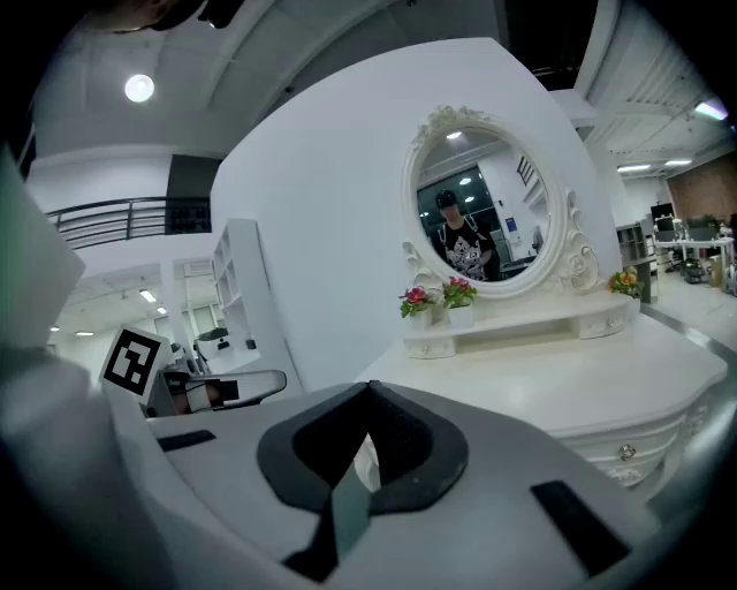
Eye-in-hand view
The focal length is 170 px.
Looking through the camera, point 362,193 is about 71.4 centimeters away.
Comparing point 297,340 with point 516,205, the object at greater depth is point 297,340.
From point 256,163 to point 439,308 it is 198.8 centimeters.
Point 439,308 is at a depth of 59.0 centimeters.
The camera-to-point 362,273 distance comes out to 79.4 centimeters.
